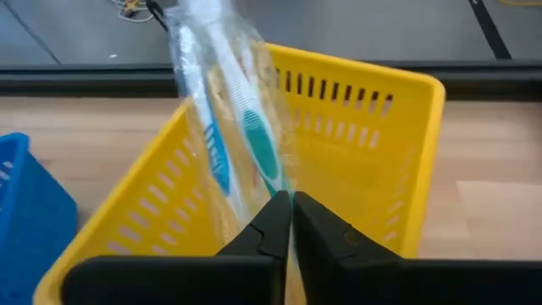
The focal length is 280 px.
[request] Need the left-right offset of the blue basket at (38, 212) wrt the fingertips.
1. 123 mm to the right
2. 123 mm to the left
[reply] 2
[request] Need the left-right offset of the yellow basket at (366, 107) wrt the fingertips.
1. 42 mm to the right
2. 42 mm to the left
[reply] 1
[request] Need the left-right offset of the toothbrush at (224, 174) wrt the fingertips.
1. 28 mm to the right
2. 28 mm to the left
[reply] 2
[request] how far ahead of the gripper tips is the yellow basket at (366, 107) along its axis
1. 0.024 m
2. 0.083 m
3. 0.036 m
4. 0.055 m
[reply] 4
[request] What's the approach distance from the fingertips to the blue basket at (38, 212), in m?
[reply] 0.018 m
